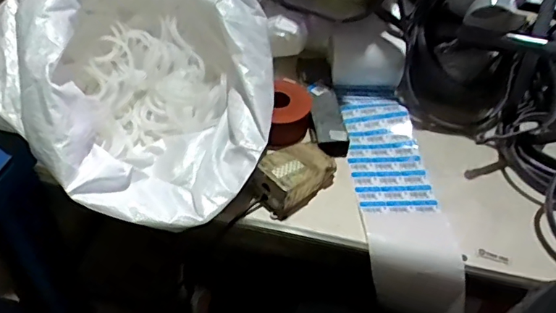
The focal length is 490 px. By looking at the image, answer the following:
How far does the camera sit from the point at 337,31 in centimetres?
79.2

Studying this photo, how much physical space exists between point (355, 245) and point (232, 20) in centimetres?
33.0

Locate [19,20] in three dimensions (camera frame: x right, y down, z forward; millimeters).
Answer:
(-292, -154, 559)

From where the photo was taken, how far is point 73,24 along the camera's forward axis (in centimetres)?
56.0

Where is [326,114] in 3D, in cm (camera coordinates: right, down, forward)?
(7.1, -6.2, 72.2)

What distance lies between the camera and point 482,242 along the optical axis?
61.2 centimetres

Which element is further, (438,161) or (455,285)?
(438,161)

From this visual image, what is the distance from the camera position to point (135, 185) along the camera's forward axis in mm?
582

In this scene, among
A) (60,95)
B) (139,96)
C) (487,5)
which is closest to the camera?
(60,95)

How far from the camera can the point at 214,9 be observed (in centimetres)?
65.9

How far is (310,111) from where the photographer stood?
718mm

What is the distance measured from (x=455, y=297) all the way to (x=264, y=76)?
1.199 feet

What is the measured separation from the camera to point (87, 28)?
2.180 feet

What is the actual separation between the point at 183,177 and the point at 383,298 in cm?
30.4

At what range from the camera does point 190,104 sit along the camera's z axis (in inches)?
26.77

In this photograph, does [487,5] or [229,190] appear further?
[487,5]

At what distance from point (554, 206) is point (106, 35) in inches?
25.29

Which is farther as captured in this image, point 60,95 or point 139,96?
point 139,96

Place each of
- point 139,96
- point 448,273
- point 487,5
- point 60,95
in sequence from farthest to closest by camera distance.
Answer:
point 139,96, point 487,5, point 448,273, point 60,95

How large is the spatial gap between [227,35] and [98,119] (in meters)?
0.199

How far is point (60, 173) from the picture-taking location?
52.1 cm

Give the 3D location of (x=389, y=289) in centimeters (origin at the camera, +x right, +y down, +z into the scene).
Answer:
(14.3, 17.1, 63.4)

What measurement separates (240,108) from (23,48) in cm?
25.6
